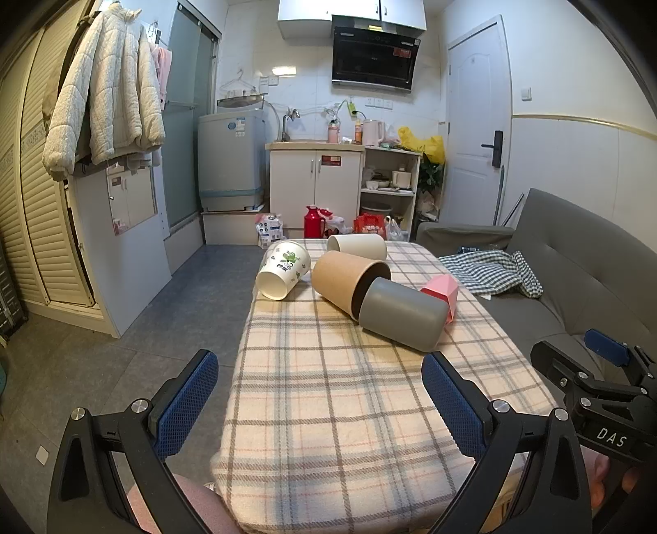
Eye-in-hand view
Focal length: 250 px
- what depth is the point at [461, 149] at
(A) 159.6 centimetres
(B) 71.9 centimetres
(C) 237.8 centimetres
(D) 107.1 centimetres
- (A) 159.6 centimetres
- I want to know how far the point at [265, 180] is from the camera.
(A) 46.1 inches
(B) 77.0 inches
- (B) 77.0 inches
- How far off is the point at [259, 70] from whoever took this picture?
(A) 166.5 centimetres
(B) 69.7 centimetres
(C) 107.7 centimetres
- (A) 166.5 centimetres
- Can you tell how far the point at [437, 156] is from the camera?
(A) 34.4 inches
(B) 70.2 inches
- (B) 70.2 inches
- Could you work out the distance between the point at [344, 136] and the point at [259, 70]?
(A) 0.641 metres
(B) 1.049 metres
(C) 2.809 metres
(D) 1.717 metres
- (B) 1.049 metres
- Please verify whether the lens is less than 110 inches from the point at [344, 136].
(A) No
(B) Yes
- (B) Yes
